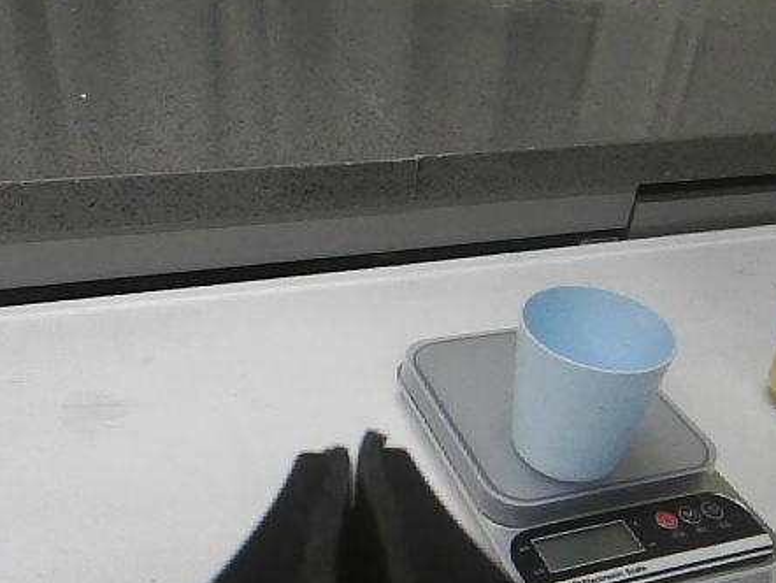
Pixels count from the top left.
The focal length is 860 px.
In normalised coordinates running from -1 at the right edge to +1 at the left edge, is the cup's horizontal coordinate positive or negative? negative
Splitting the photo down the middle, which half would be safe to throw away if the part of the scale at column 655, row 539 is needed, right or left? left
